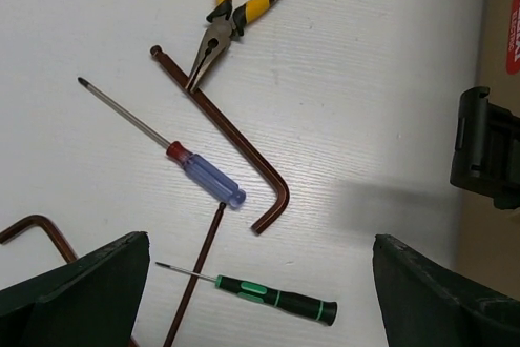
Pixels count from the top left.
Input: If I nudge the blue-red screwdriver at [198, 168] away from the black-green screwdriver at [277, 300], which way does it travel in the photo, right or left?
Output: Left.
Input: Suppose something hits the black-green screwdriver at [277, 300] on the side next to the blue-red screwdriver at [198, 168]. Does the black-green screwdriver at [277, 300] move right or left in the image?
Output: Right.
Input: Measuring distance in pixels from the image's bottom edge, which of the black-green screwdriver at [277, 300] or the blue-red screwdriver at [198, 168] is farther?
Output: The blue-red screwdriver.
